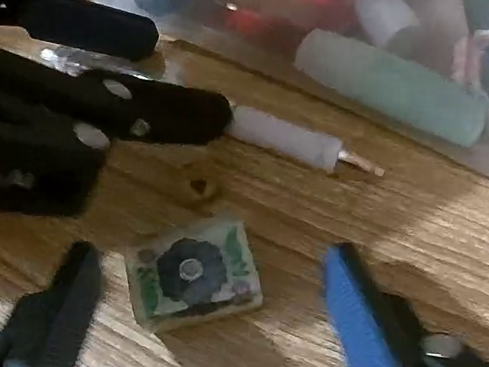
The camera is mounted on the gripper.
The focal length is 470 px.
Operator: How far should the jaws open to grab the small tile at x=195, y=284 (millimetres)? Digits only.
Robot: 35
Operator: Work out how far the small tile at x=195, y=284 is from the camera's viewpoint. Answer in millimetres. Digits only.
Robot: 120
